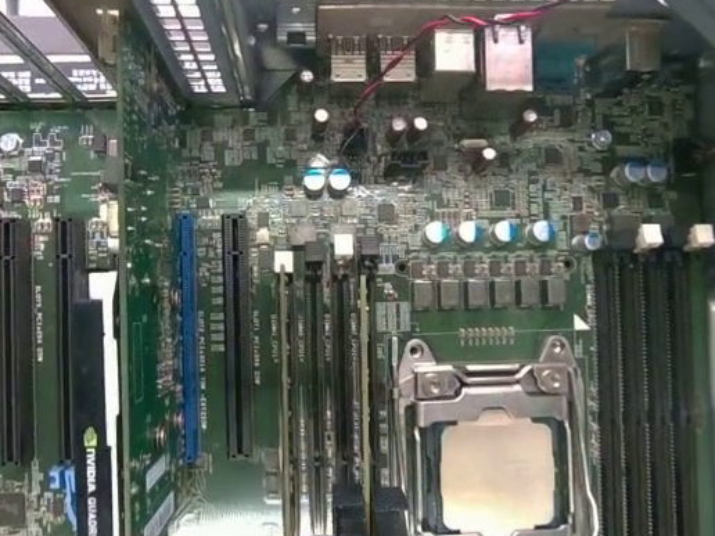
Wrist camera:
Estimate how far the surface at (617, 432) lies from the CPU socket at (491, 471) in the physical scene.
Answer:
5.3 centimeters.
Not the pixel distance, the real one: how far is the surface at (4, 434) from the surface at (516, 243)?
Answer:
20.3 centimeters.
